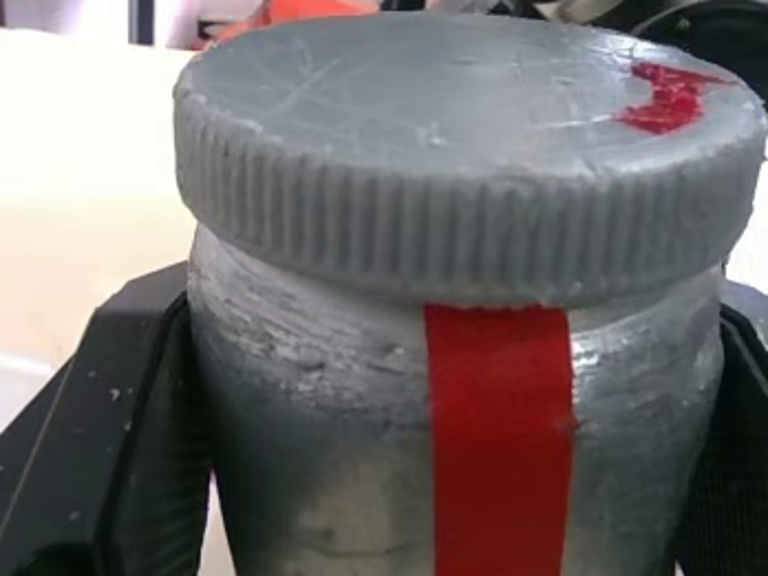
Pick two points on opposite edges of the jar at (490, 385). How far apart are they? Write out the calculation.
Real size ≈ 4.2 cm
Edges: (206, 385), (716, 385)
Apparent size = 716 - 206 = 510 px
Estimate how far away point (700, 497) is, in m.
0.079
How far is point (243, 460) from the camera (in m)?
0.074
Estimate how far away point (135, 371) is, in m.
0.073
